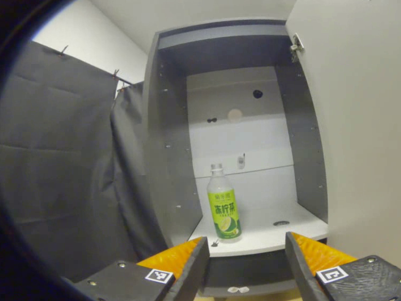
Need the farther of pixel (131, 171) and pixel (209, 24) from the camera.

pixel (131, 171)

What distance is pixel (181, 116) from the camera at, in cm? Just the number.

58.4

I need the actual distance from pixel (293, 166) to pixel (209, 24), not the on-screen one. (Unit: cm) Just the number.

62.7

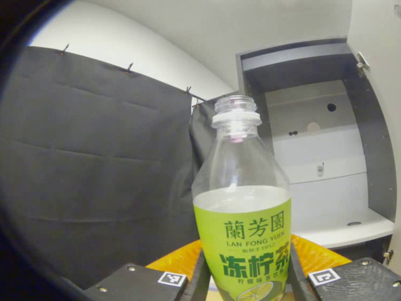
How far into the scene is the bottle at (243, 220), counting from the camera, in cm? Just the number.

7.6

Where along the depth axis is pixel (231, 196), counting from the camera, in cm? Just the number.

8.3

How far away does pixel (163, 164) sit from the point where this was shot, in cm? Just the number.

114.0

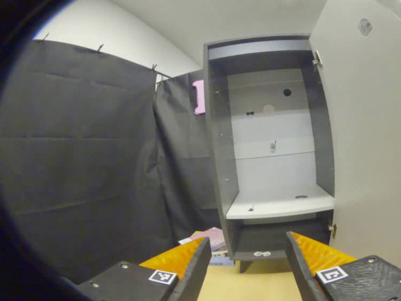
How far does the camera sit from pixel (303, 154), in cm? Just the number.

66.5

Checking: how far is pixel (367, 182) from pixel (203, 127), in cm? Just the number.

110.8

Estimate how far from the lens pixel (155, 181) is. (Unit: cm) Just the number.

121.4

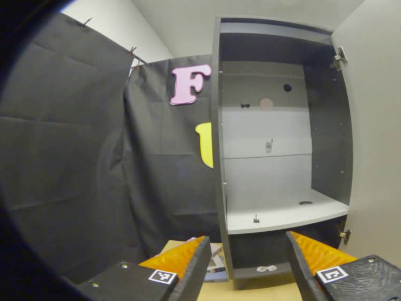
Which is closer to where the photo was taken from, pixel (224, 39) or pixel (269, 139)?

pixel (224, 39)

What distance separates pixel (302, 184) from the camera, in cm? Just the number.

61.9

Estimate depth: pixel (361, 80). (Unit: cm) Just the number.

24.8

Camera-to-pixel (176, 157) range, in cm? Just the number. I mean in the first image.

49.3

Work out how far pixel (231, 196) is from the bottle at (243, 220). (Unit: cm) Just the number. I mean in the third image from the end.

1.5

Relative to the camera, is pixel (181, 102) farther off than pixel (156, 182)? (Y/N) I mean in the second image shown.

Y

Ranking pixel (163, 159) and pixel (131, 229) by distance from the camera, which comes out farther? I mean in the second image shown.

pixel (163, 159)

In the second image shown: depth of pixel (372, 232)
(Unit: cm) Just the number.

21.4

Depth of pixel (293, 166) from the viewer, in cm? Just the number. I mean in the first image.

56.2

